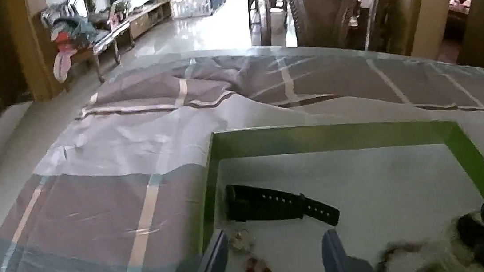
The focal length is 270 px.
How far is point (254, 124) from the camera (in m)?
0.359
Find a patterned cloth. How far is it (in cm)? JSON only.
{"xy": [104, 220], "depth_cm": 26.1}
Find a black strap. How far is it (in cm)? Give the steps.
Location: (247, 202)
Edge pixels: (226, 202), (332, 207)
Apparent size = √((332 − 226)² + (207 − 202)²) = 106 px
Real size ≈ 9.8 cm
Distance = focal length × real size / apparent size = 270 × 9.8 / 106 = 25.0 cm
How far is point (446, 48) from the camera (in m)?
2.994
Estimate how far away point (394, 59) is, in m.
0.578
